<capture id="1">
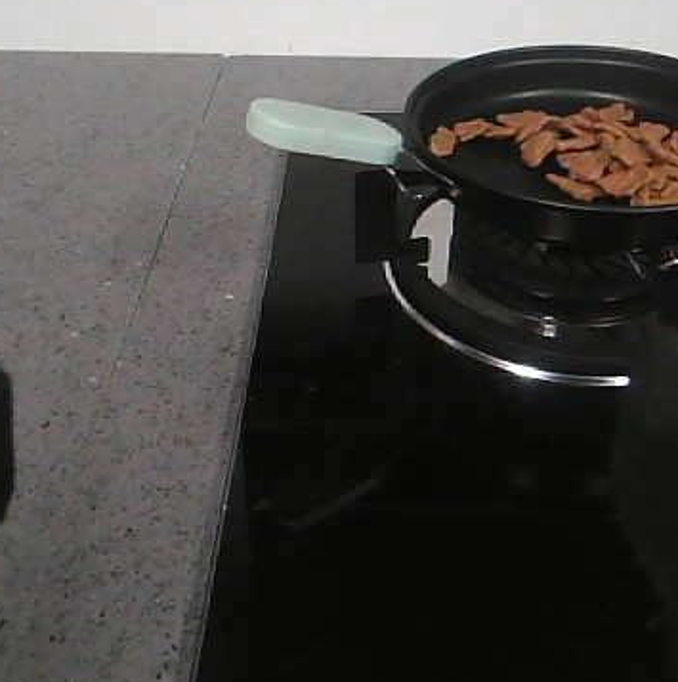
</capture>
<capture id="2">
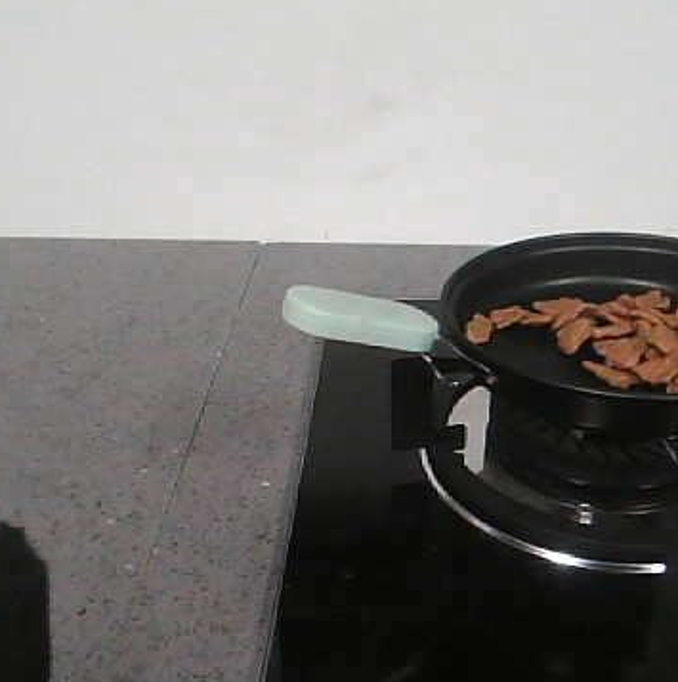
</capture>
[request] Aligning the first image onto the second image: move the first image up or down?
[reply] down
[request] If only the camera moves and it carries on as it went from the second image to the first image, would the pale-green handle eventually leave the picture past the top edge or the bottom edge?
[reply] the top edge
